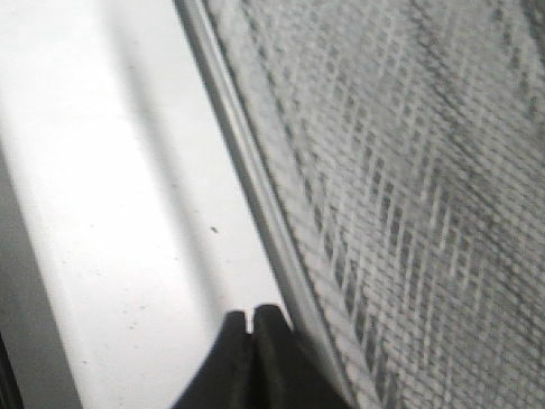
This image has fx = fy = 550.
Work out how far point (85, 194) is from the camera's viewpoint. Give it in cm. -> Relative to the camera, point (85, 194) sits at a depth of 20.1 cm.
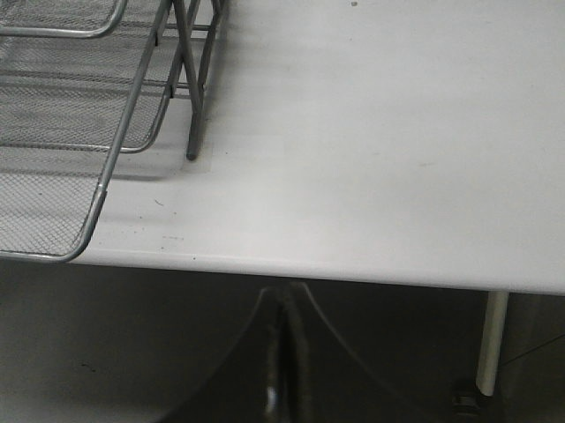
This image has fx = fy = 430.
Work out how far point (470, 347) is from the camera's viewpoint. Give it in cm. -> Relative to the camera, point (470, 347) sits at a depth of 93.6 cm.
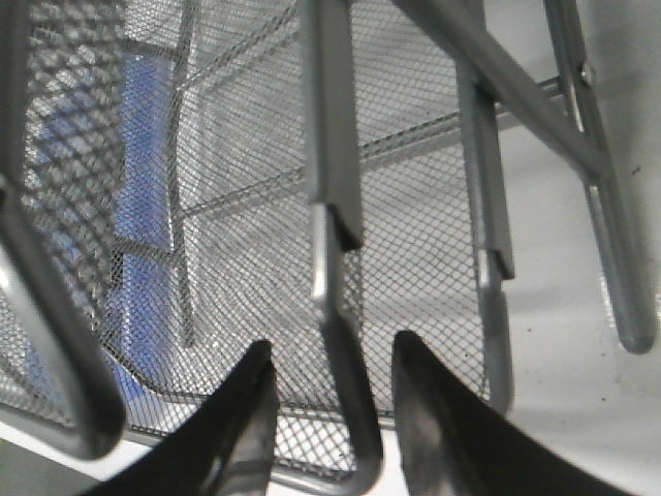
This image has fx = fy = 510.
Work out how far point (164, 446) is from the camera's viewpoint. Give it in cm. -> Relative to the camera, point (164, 446) sits at a depth of 7.3 cm.
